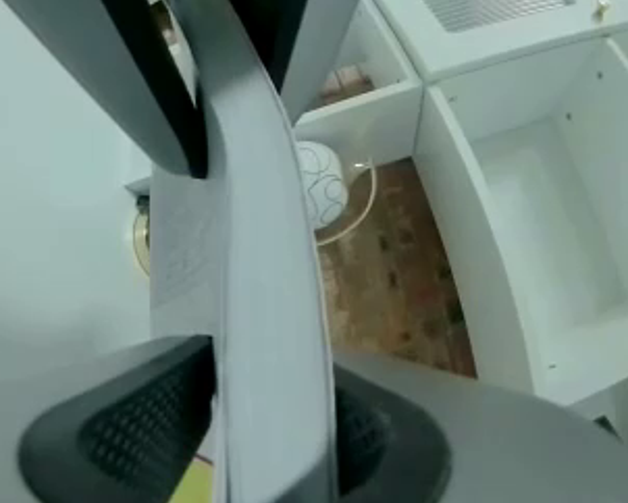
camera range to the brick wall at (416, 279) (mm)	639
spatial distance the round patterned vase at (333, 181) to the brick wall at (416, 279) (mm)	327
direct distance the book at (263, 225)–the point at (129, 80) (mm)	51
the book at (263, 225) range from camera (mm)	77
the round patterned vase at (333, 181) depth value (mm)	406
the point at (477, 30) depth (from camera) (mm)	357
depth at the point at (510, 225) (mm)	557
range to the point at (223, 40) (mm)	74
